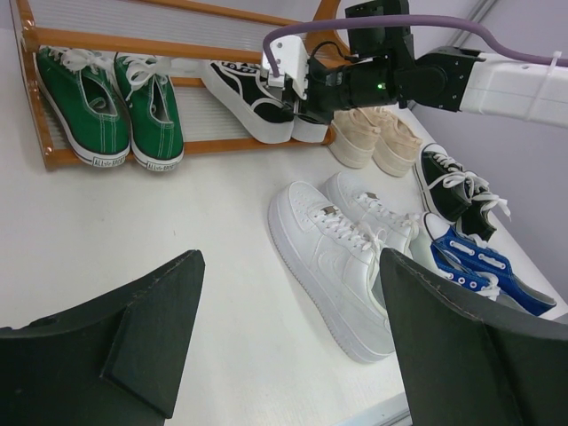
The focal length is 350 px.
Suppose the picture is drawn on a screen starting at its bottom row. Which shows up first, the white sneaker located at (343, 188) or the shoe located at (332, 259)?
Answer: the shoe
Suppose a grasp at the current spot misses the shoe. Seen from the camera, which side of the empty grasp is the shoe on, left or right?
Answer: right
